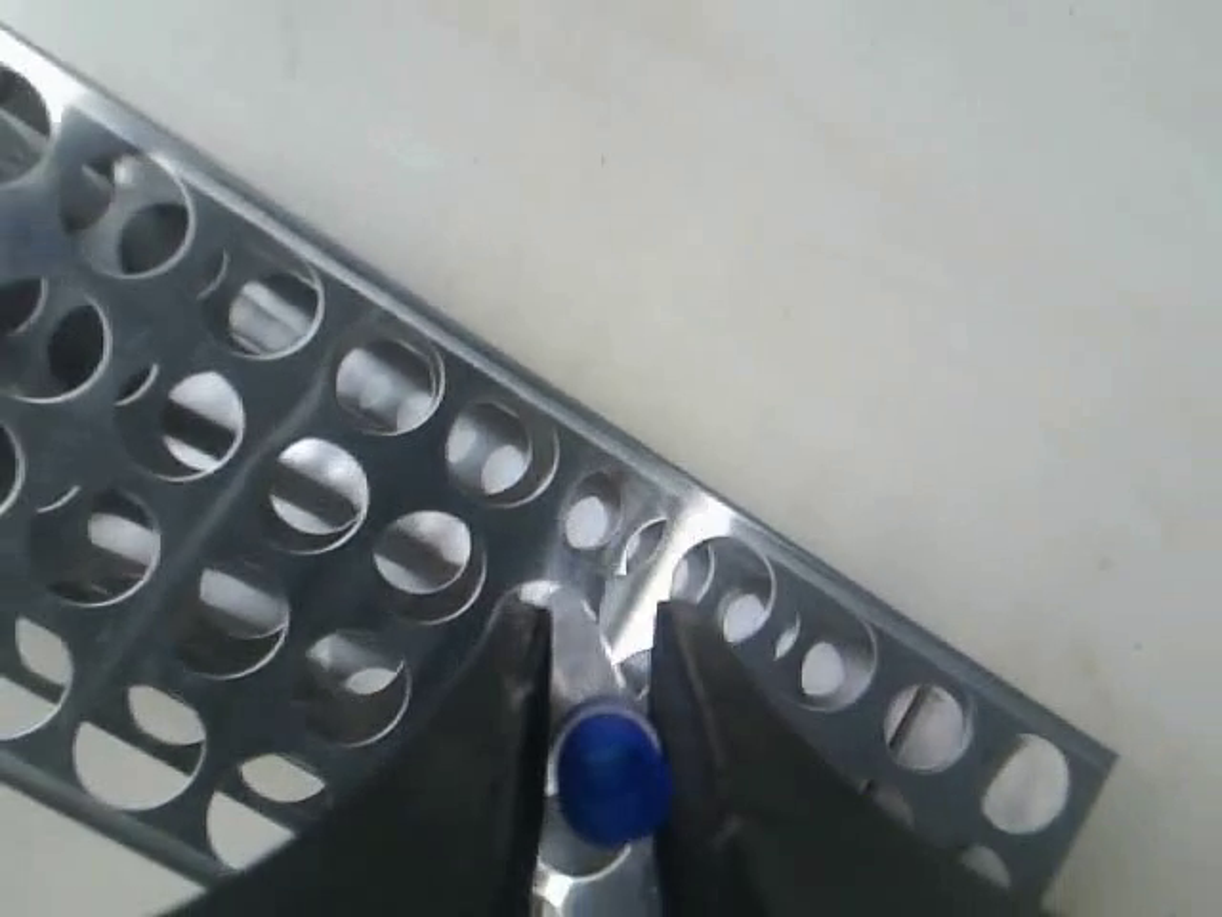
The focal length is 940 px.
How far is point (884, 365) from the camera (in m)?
0.287
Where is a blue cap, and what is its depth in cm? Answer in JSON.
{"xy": [613, 774], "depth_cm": 9.2}
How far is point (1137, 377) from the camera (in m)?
0.305
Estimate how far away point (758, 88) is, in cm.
27.8
